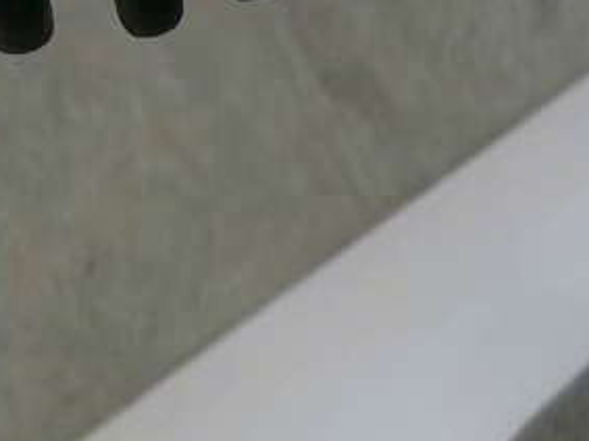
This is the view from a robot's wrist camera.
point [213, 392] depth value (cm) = 52.0
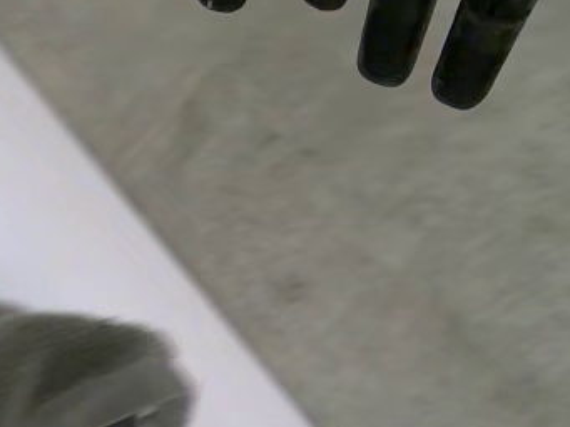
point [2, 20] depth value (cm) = 70.0
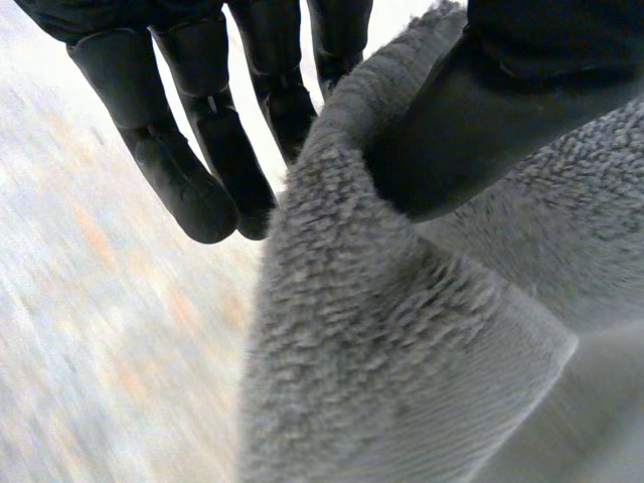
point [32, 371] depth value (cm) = 46.3
